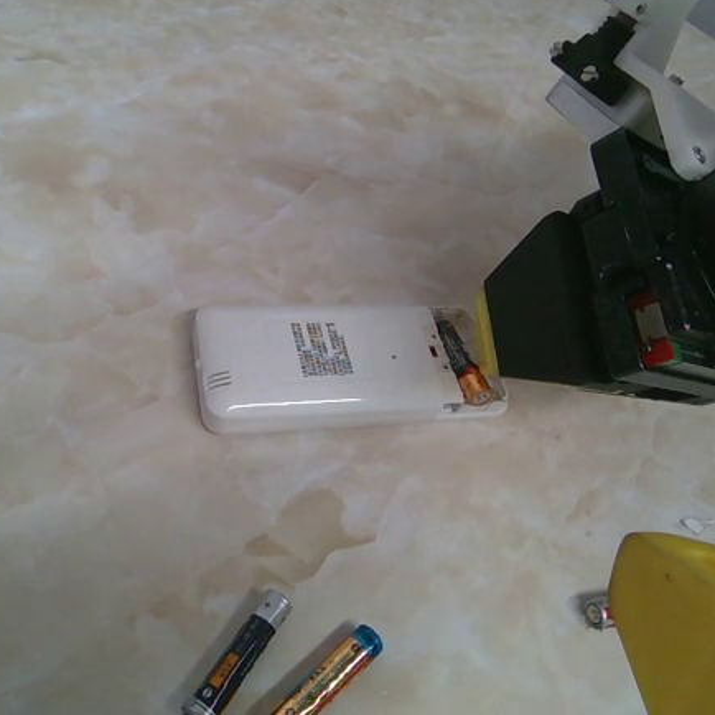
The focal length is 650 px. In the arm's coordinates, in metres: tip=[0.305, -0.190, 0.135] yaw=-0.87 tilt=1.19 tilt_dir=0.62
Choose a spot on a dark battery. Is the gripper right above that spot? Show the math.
Dark battery: at (223, 682)
Spot straight below the gripper: below the picture
Offset right in the picture ≈ 0.005 m
Offset up in the picture ≈ 0.009 m
Picture right, in the arm's axes = (cos(yaw), sin(yaw)) = (cos(-0.87), sin(-0.87)) = (0.645, -0.764)
Picture up, in the arm's axes = (-sin(yaw), cos(yaw)) = (0.764, 0.645)
Move = offset right × picture right + offset up × picture up = 0.005 × (0.645, -0.764) + 0.009 × (0.764, 0.645) = (0.010, 0.002) m
Goal = tip + move = (0.305, -0.190) + (0.010, 0.002) = (0.315, -0.188) m
Length of the move = √(0.010² + 0.002²) = 0.010 m
Lined up (within 0.02 m)? 0.010 < 0.02, so yes
